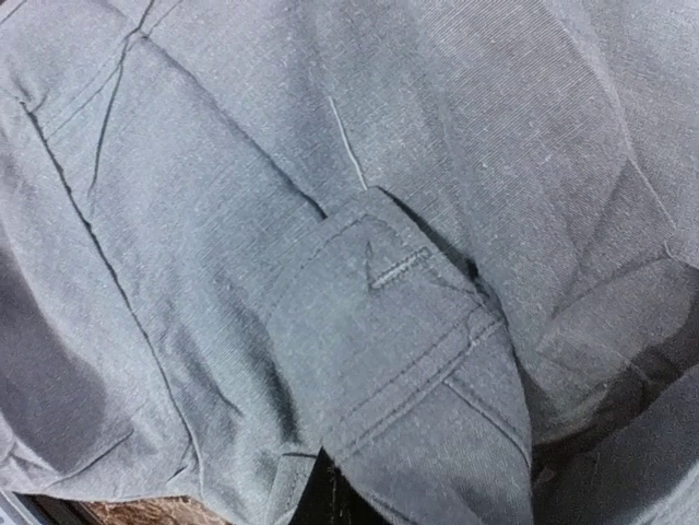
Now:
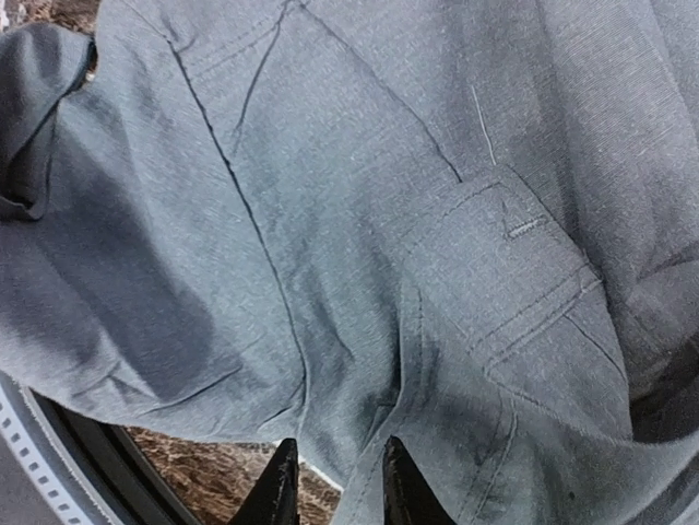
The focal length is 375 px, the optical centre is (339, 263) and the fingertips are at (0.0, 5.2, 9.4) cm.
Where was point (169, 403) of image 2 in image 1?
[68, 475]
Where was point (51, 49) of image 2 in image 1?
out of view
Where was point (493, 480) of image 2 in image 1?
out of view
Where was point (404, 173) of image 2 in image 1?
[252, 219]
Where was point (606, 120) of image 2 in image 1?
[491, 124]
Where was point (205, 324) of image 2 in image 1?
[99, 389]
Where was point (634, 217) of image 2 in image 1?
[538, 246]
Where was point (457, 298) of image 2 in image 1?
[308, 375]
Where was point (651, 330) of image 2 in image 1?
[577, 369]
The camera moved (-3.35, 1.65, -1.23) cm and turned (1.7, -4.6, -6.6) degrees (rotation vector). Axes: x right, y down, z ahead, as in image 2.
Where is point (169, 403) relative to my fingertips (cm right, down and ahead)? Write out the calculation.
Match in image 1: (68, 475)
Lens distortion: too large to triangulate
Depth ≈ 10.1 cm
Right of the camera ≈ -5.2 cm
Down from the camera ≈ 4.3 cm
Offset = (right, down, depth) - fingertips = (-5.2, 4.3, 10.1) - (0.0, 5.2, 9.4) = (-5.2, -0.9, 0.7) cm
Between the fingers? no
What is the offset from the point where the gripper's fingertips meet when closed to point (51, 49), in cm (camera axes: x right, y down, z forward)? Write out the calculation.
Match in image 1: out of view, so can't triangulate
Depth ≈ 11.7 cm
Right of the camera ≈ -13.2 cm
Down from the camera ≈ -9.8 cm
Offset = (right, down, depth) - fingertips = (-13.2, -9.8, 11.7) - (0.0, 5.2, 9.4) = (-13.2, -15.0, 2.3) cm
Between the fingers? no
